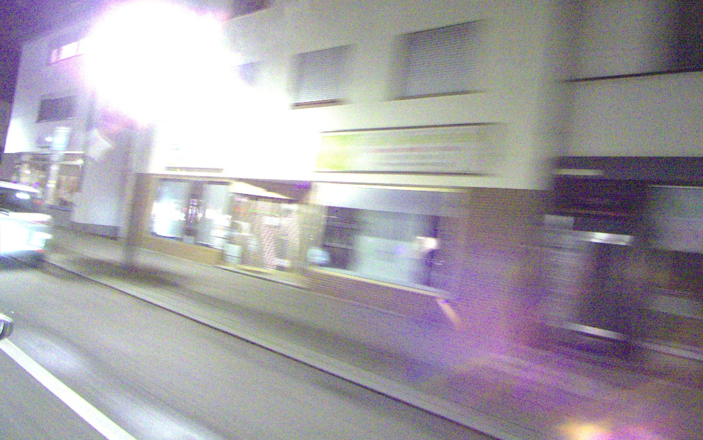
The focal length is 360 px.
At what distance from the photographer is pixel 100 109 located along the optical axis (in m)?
15.0

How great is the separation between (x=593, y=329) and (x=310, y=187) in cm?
701

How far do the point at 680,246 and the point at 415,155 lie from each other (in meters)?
4.38

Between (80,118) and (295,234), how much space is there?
41.1 feet

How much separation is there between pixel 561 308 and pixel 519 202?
3.06 metres

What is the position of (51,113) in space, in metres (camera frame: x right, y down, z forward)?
(-15.98, -5.95, 19.17)

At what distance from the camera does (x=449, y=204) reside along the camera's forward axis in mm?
6930

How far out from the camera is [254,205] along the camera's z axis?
1018cm

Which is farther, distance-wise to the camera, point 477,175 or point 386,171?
point 386,171

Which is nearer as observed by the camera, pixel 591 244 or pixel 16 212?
pixel 16 212

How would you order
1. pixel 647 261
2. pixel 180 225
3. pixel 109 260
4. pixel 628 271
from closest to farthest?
pixel 647 261 < pixel 628 271 < pixel 109 260 < pixel 180 225

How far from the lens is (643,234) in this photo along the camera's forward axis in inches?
272

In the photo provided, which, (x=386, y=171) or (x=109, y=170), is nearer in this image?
(x=386, y=171)

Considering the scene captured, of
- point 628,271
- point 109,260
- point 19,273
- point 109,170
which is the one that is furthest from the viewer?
point 109,170

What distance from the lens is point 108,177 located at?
15551 mm

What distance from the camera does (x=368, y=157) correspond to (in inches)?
310

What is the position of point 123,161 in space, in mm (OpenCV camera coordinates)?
(-10176, -2887, 16008)

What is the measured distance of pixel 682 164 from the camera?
16.5 feet

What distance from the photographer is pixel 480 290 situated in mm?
6461

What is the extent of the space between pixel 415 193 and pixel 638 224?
4.32m

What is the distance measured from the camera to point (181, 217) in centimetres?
1151

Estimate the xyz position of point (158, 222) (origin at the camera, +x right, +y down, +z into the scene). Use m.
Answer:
(-6.50, -0.25, 12.05)

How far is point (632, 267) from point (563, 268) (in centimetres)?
119
